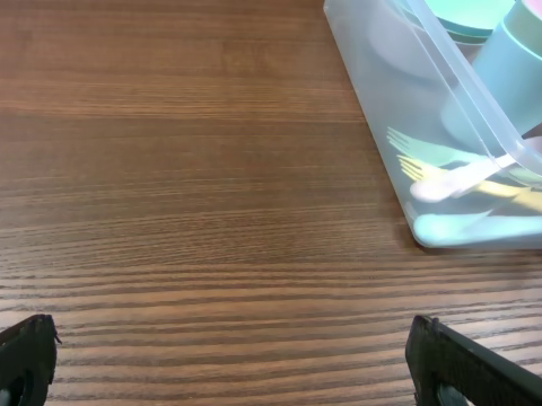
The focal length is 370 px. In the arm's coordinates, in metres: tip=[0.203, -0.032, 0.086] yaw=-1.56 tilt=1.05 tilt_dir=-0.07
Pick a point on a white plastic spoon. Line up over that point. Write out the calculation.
White plastic spoon: pixel (431, 190)
Spot straight below the gripper: (200, 385)
Offset right in the picture: about 0.134 m
Offset up in the picture: about 0.109 m
Picture right, in the arm's axes = (cos(yaw), sin(yaw)) = (cos(-1.56), sin(-1.56)) = (0.011, -1.000)
Picture up, in the arm's axes = (-sin(yaw), cos(yaw)) = (1.000, 0.011)
Move = offset right * picture right + offset up * picture up = 0.134 * (0.011, -1.000) + 0.109 * (1.000, 0.011) = (0.110, -0.133) m
New position = tip + move = (0.203, -0.032) + (0.110, -0.133) = (0.313, -0.165) m
Distance to move = sqrt(0.110^2 + (-0.133)^2) = 0.173 m
Lined up before the move (within 0.02 m)? 0.173 >= 0.02, so no
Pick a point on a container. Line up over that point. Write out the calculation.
Container: pixel (517, 224)
Spot straight below the gripper: (200, 385)
Offset right in the picture: about 0.195 m
Offset up in the picture: about 0.094 m
Picture right, in the arm's axes = (cos(yaw), sin(yaw)) = (cos(-1.56), sin(-1.56)) = (0.011, -1.000)
Picture up, in the arm's axes = (-sin(yaw), cos(yaw)) = (1.000, 0.011)
Move = offset right * picture right + offset up * picture up = 0.195 * (0.011, -1.000) + 0.094 * (1.000, 0.011) = (0.096, -0.194) m
New position = tip + move = (0.203, -0.032) + (0.096, -0.194) = (0.299, -0.226) m
Distance to move = sqrt(0.096^2 + (-0.194)^2) = 0.216 m
Lined up before the move (within 0.02 m)? 0.216 >= 0.02, so no
